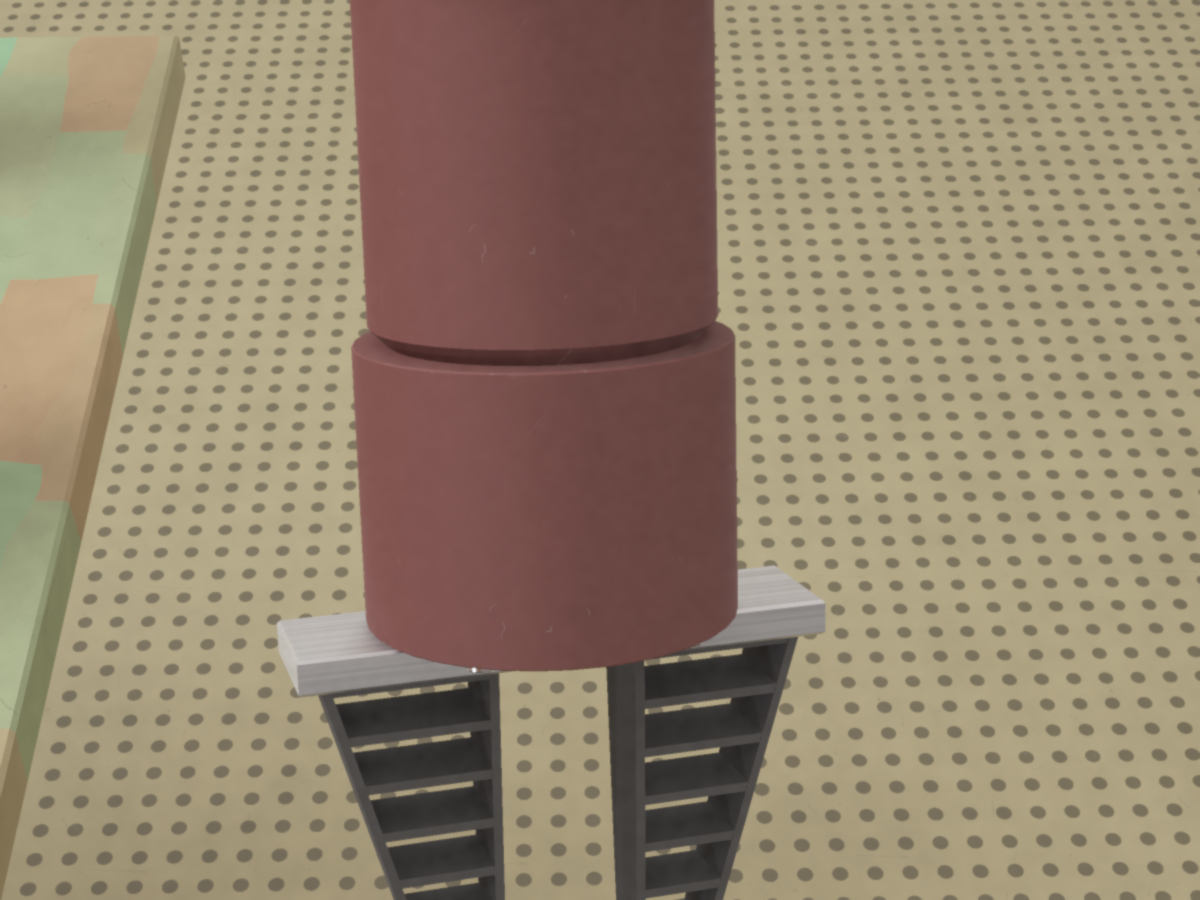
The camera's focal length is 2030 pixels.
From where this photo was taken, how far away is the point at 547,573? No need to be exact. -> 30 cm
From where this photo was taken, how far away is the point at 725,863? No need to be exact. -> 35 cm
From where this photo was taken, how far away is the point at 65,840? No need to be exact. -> 173 cm
